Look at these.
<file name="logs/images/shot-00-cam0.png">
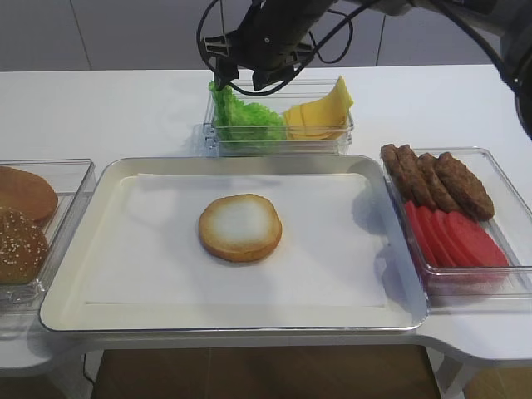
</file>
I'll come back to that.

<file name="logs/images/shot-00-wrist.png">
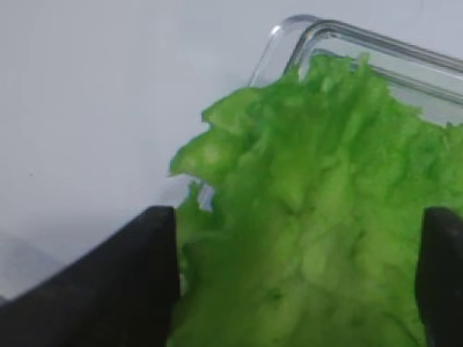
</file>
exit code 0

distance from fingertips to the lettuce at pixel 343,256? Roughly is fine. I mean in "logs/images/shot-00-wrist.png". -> 5 centimeters
